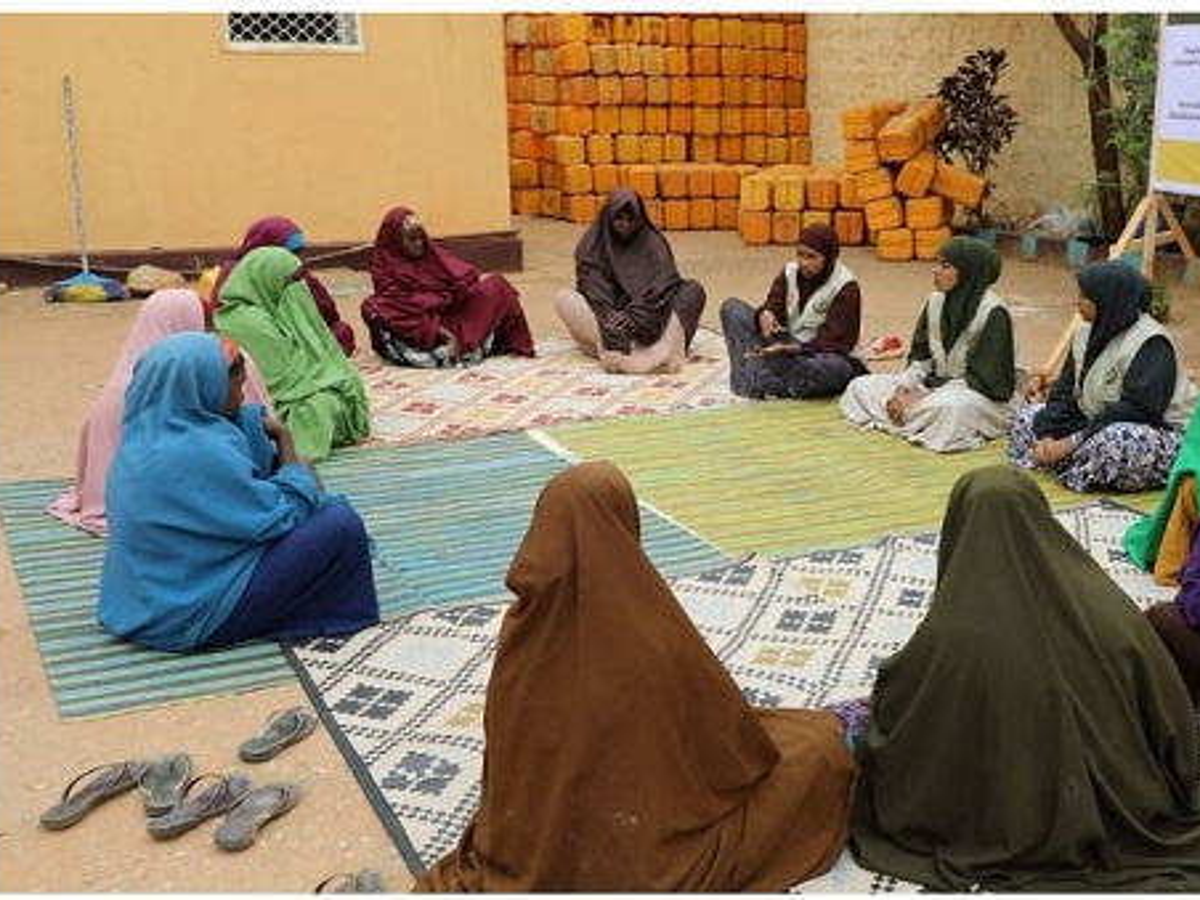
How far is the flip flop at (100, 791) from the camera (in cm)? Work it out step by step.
Opposite edges: (40, 825), (144, 760)
Real size ≈ 25.9 cm
Size in the image = √((144 - 40)² + (825 - 760)²) = 123 px
Focal length ≈ 1410 px
Depth = focal length · real size / size in the image = 1410 · 25.9 / 123 = 296.9 cm
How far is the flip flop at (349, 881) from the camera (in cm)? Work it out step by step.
Opposite edges: (314, 886), (386, 886)
Real size ≈ 13.4 cm
Size in the image = 386 - 314 = 72 px
Depth = focal length · real size / size in the image = 1410 · 13.4 / 72 = 262.4 cm
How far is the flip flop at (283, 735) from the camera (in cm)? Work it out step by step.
Opposite edges: (238, 757), (313, 712)
Real size ≈ 20.1 cm
Size in the image = √((313 - 238)² + (757 - 712)²) = 87 px
Depth = focal length · real size / size in the image = 1410 · 20.1 / 87 = 325.8 cm
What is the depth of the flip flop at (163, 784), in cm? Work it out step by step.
Opposite edges: (182, 753), (148, 816)
Real size ≈ 15.3 cm
Size in the image = √((182 - 148)² + (816 - 753)²) = 72 px
Depth = focal length · real size / size in the image = 1410 · 15.3 / 72 = 299.6 cm
